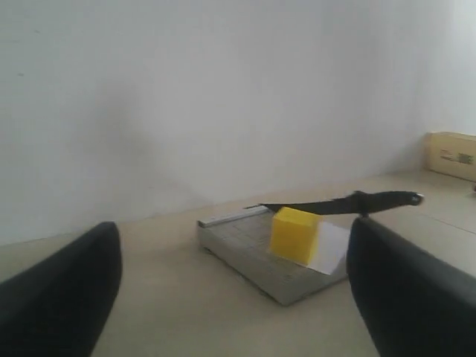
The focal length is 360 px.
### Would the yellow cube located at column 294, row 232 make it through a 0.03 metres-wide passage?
no

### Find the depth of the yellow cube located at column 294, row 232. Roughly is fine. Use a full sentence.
Relative to the camera, the yellow cube located at column 294, row 232 sits at a depth of 55 centimetres.

